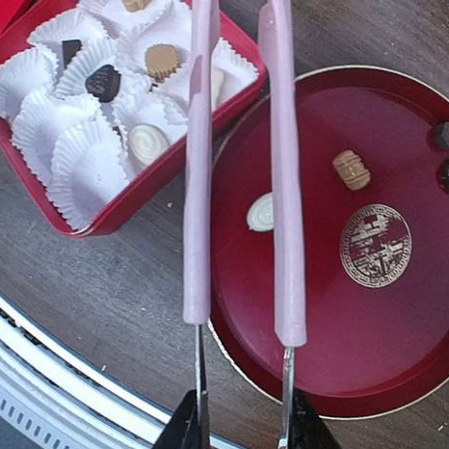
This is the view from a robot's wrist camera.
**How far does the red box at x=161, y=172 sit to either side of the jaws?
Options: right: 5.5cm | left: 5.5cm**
left: 5.5cm

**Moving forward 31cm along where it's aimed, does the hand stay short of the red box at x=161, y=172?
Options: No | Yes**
No

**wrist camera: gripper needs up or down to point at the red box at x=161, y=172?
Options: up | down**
up

